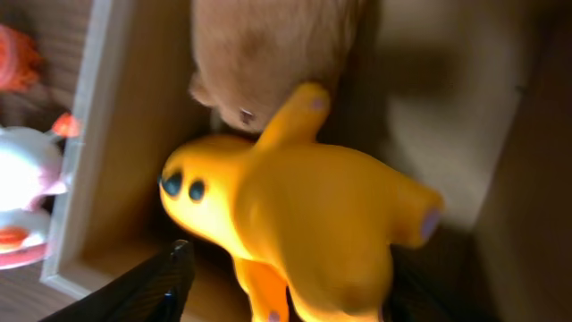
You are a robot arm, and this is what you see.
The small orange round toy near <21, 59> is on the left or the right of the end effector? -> left
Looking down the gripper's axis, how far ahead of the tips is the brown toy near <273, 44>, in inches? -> roughly 2.2 inches
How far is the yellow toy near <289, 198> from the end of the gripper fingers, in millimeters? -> roughly 23 millimeters
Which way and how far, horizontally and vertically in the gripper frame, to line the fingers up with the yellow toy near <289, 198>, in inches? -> right: 0.1 inches, up: 0.8 inches
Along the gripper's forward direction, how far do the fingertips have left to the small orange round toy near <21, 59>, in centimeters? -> roughly 16.0 centimeters
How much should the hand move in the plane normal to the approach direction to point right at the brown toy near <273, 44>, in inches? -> left: 0.2 inches, up: 2.6 inches
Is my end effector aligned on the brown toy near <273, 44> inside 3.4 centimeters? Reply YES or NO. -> NO
